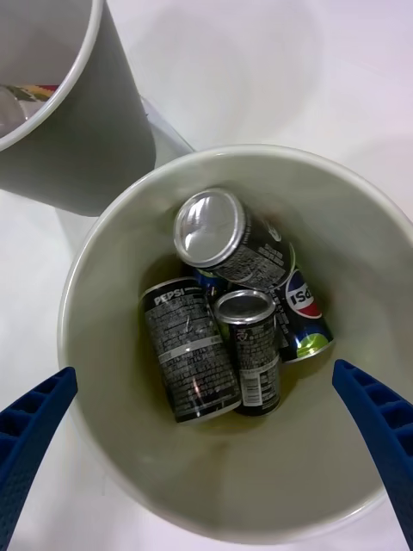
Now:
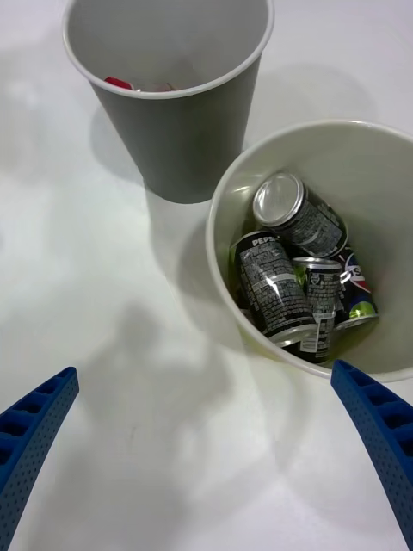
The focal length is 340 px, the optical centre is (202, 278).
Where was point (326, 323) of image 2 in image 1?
[267, 374]
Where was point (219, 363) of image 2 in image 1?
hidden
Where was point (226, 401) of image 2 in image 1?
hidden
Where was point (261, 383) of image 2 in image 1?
hidden
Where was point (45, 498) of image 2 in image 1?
out of view
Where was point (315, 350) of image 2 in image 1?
[260, 403]
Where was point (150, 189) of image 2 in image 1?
[61, 205]
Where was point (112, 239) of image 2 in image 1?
[34, 276]
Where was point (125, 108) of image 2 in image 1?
out of view
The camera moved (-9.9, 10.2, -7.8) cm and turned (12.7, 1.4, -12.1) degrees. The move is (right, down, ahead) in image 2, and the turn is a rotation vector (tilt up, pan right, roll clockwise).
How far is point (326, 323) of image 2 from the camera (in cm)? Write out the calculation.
Same point in image 1: (267, 374)
Lens distortion: small
With the camera's turn undone = (267, 374) rotated by (-12.7, -1.4, 12.1) degrees = (232, 474)
Disparity in y = 474 − 323 = 151 px
Pixels from centre = 474 − 278 = 196 px
Depth = (focal length × move down − pixels from centre × move ahead) ÷ disparity = (340 × 10.2 − 196 × (-7.8)) ÷ 151 = (3468 − (-1528.8)) ÷ 151 = 4996.8 ÷ 151 = 33.1 cm
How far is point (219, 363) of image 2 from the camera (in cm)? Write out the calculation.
Same point in image 1: hidden, so can't triangulate
Estimated depth ≈ 43.8 cm
